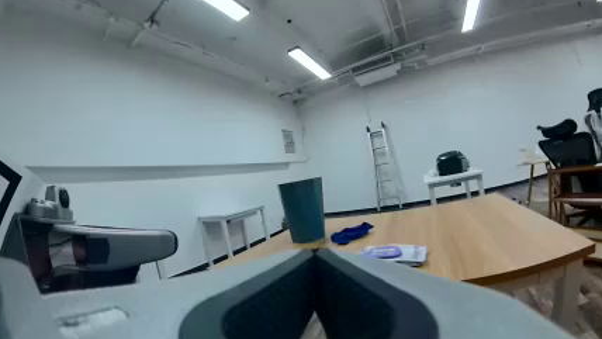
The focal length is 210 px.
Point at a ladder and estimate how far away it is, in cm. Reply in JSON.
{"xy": [386, 170], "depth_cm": 426.9}
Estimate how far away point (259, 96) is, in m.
4.169
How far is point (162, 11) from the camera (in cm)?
203.4
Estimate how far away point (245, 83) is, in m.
3.869
